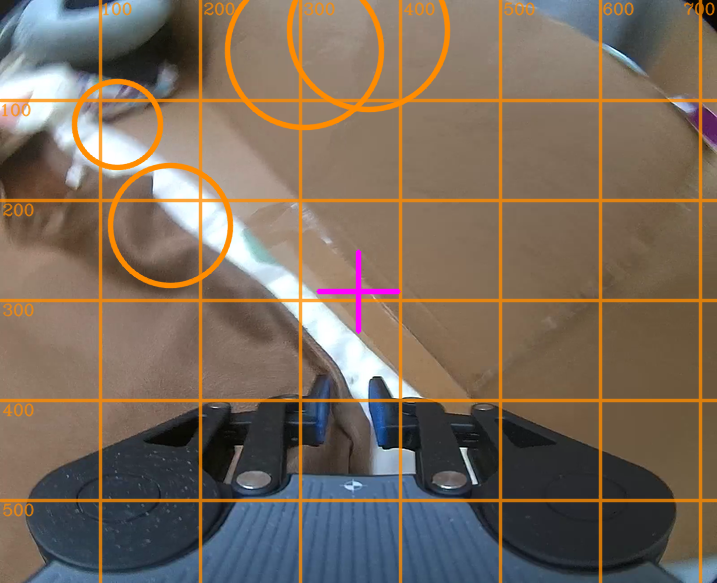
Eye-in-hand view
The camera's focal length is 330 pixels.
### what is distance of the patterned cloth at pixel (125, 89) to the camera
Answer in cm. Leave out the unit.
29.7

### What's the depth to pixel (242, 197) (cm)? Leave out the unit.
27.2

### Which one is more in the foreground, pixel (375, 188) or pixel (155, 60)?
pixel (375, 188)

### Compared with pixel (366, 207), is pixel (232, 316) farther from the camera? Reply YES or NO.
NO

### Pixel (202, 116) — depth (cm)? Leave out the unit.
33.9

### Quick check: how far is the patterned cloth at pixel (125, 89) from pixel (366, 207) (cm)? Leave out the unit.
39.8

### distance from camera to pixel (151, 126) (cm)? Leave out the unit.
30.8

